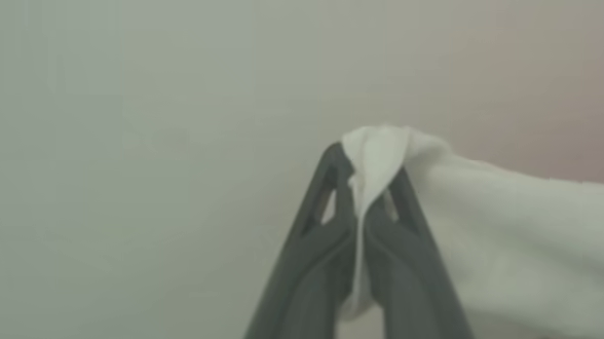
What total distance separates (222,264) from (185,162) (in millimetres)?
85

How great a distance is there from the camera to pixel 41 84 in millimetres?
314

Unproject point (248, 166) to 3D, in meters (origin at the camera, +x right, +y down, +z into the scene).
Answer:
(-0.034, -0.002, 0.336)

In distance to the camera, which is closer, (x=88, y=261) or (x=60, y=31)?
(x=60, y=31)

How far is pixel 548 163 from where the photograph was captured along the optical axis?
32.3 centimetres

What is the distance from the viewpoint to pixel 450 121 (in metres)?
0.311

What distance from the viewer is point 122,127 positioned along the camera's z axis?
326 mm

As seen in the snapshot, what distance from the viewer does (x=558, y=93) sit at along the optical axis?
0.974 feet

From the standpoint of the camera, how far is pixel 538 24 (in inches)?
10.85

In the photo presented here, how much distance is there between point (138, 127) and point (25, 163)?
78 mm

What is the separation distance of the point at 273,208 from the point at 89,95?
132 millimetres

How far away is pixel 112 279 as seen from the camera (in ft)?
1.281

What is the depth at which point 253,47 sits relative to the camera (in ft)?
0.967

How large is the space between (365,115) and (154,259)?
0.183 meters

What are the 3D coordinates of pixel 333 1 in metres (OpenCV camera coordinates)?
(0.017, -0.095, 0.277)

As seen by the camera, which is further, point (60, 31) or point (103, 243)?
point (103, 243)

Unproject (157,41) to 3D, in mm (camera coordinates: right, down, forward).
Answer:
(-82, -73, 296)

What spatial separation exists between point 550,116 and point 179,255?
27.1 centimetres

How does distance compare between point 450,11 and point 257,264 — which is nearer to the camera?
point 450,11

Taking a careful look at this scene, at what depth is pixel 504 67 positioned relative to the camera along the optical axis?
29.0 centimetres

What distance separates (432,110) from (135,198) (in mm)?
203
